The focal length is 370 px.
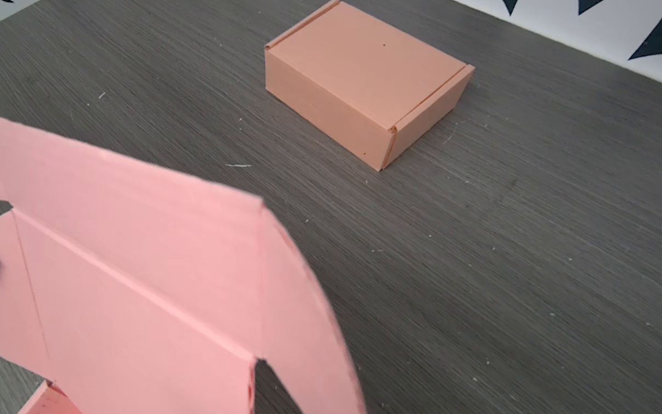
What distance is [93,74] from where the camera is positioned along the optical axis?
0.39 metres

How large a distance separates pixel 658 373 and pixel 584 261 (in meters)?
0.07

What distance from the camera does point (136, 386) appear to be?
0.12 m

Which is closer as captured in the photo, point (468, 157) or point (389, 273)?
point (389, 273)

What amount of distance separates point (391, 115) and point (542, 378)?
0.20m

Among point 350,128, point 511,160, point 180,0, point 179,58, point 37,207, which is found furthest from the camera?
point 180,0

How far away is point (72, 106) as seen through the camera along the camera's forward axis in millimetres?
359

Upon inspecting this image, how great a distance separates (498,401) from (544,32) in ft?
1.34

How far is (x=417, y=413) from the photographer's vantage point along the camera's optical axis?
229 millimetres

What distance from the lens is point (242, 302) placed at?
8.1 centimetres

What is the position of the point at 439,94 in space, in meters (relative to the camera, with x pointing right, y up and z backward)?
(0.081, 0.082, -0.334)

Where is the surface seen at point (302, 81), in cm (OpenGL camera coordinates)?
(-2.9, 10.3, -34.4)

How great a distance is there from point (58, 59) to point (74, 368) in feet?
1.36

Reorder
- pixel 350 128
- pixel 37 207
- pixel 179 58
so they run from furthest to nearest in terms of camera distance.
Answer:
pixel 179 58
pixel 350 128
pixel 37 207

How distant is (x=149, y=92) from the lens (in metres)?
0.38

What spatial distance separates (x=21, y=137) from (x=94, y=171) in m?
0.04

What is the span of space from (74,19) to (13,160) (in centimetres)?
46.0

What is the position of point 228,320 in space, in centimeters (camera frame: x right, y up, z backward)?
(-2.5, -2.6, -8.5)

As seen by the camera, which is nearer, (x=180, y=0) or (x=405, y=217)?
(x=405, y=217)

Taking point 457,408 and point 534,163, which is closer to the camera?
point 457,408

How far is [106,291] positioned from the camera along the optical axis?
0.358 ft

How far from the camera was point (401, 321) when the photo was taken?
0.26m

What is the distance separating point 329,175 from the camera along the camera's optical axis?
0.33 m
